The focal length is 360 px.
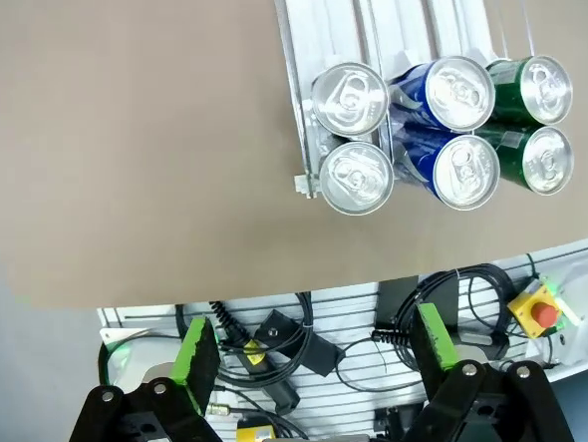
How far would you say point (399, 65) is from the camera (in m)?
0.33

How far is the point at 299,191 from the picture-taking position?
0.38 m

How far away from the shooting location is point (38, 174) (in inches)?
15.06

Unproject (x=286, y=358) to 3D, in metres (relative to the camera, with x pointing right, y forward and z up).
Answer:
(-0.012, 0.603, -0.241)

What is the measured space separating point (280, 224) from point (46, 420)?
256.1 cm

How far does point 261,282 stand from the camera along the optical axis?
1.346ft

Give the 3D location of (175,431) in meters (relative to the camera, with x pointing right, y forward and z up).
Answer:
(-0.030, 0.079, -0.055)

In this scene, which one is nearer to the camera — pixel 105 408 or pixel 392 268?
pixel 105 408

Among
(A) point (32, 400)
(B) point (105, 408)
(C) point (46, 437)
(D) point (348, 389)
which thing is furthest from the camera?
(C) point (46, 437)

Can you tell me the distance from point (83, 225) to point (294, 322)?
35.7 centimetres

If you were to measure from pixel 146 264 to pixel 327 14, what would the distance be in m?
0.35

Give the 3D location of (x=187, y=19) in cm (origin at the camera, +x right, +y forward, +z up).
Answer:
(-11.1, 32.8, 21.2)

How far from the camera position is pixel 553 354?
56.3 cm

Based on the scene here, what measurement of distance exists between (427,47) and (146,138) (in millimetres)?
313

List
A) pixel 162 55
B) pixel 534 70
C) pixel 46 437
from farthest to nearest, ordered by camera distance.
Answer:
pixel 46 437, pixel 162 55, pixel 534 70

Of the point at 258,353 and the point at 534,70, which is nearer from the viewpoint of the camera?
the point at 534,70

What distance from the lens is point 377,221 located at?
38.4cm

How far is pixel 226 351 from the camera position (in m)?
0.59

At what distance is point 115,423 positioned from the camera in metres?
0.08

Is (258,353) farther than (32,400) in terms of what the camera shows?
No

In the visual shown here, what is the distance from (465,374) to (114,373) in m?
0.68

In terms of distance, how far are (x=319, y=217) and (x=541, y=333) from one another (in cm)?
48.9

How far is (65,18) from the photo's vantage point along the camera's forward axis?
0.33 meters
